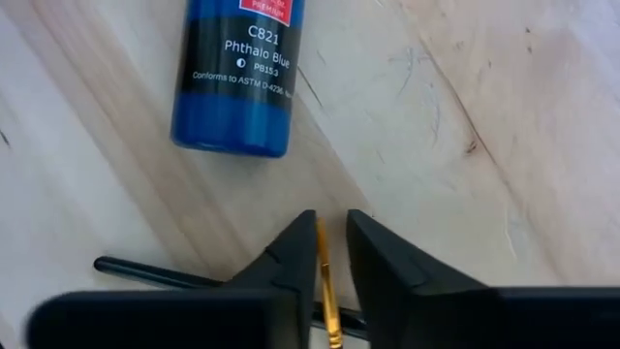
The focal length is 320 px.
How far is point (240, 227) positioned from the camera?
110mm

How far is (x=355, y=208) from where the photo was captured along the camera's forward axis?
10.7cm

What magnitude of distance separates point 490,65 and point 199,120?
0.310 ft

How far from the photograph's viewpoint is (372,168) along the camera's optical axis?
107 mm

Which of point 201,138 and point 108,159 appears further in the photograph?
point 108,159

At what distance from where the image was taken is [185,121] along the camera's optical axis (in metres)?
0.080

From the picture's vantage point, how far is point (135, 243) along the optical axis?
0.367ft

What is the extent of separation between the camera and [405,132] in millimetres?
106

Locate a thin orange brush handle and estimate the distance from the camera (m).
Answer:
(326, 267), 0.106 m

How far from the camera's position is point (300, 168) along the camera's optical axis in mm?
108

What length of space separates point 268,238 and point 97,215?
6.2cm

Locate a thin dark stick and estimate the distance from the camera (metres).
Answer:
[146,274], 0.108 metres

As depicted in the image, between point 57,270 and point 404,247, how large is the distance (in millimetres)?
122

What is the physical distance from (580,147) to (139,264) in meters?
0.157

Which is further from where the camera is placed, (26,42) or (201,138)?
(26,42)

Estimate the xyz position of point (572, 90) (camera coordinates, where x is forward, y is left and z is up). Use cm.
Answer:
(10.4, -8.8, 2.7)

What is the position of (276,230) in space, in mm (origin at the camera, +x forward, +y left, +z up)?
(109, 11, -20)

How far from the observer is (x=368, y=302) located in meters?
0.081
